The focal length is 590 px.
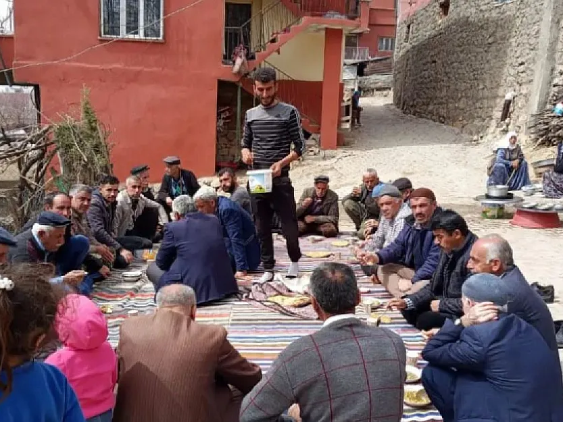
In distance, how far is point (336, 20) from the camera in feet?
53.6

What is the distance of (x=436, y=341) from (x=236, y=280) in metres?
3.15

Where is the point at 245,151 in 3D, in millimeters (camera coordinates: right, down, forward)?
(-350, -569, 5614)

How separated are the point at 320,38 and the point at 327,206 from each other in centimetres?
1099

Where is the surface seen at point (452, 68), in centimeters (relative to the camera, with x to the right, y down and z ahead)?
(609, -508, 2109)

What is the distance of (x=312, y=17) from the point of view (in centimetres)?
1617

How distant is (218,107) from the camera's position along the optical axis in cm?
1719

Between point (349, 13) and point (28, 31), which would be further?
point (349, 13)

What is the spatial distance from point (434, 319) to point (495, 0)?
16551 mm

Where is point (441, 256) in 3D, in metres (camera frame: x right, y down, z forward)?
(1.24, 0.35, 4.62)

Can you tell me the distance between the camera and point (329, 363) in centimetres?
221

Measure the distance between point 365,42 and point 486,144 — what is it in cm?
2310

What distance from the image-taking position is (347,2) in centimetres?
1702

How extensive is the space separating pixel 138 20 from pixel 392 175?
744cm

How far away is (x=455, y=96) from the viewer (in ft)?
67.5

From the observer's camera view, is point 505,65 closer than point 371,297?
No

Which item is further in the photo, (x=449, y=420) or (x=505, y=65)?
(x=505, y=65)

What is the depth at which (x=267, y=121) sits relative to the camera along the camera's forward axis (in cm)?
558

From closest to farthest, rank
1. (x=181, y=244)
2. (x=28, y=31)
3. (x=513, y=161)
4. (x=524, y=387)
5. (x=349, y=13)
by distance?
(x=524, y=387) → (x=181, y=244) → (x=513, y=161) → (x=28, y=31) → (x=349, y=13)

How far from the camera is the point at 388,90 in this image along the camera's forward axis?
34.1m

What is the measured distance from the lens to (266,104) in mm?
5537

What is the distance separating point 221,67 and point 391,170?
202 inches

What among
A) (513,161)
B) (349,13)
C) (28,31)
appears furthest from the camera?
(349,13)
